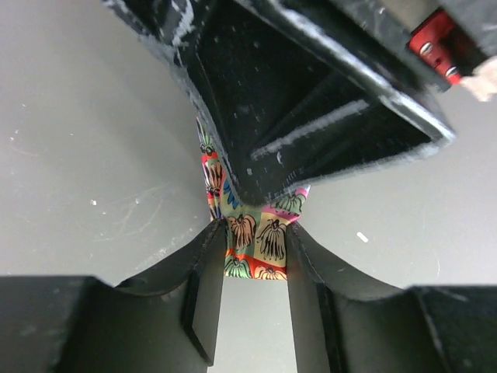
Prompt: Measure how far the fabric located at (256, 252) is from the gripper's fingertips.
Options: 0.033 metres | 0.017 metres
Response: 0.017 metres

